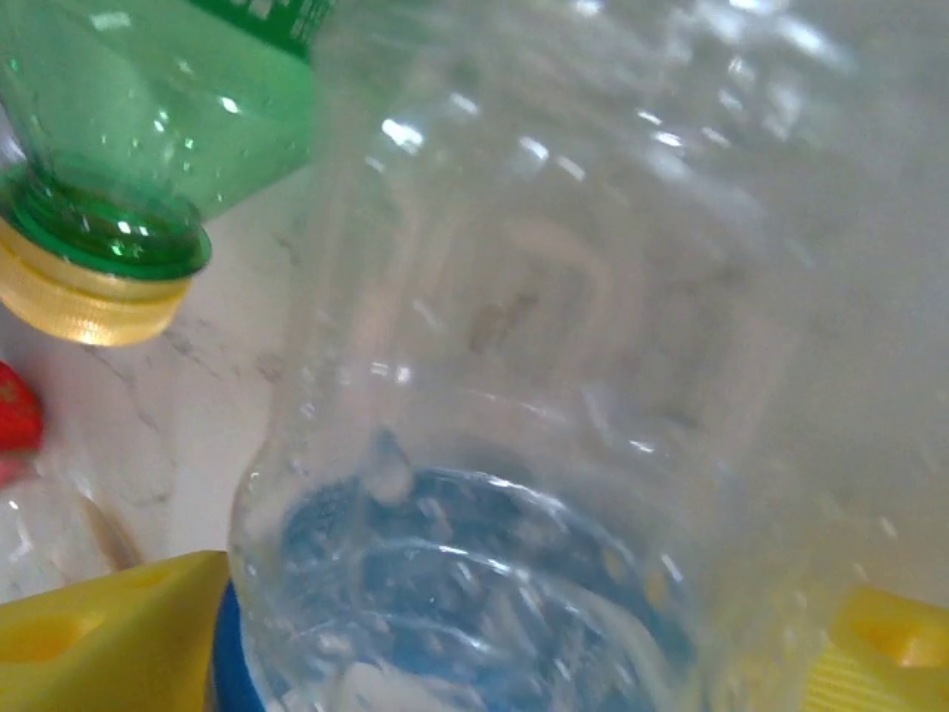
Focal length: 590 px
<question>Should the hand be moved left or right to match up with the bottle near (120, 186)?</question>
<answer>Left.</answer>
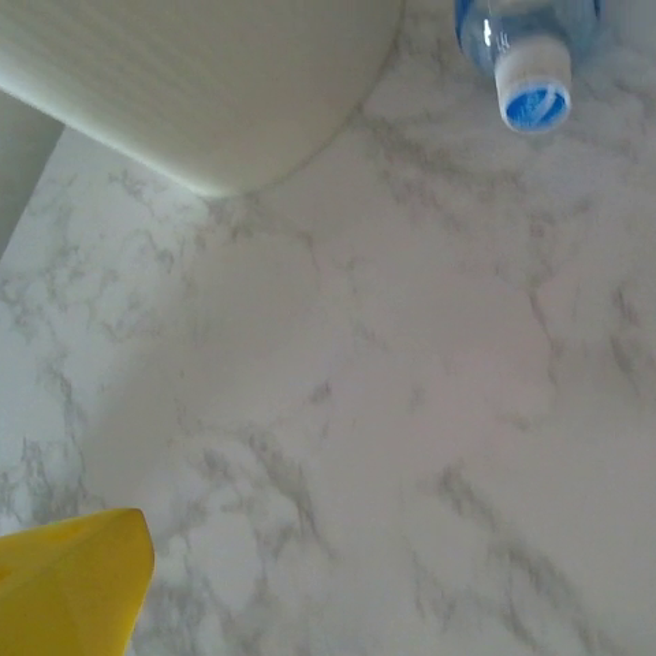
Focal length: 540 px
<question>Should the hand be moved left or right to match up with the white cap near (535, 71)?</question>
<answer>Right.</answer>
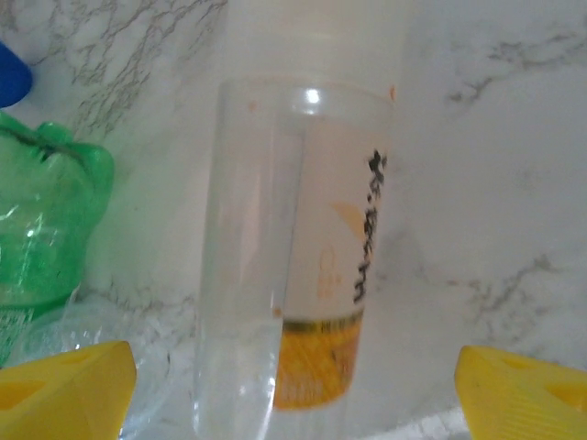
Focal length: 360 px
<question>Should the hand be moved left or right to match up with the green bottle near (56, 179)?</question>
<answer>Left.</answer>
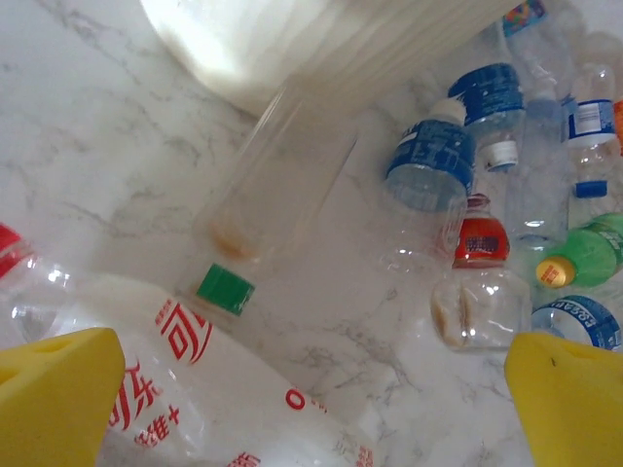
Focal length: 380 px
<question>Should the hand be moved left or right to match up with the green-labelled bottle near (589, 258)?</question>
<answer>Right.</answer>
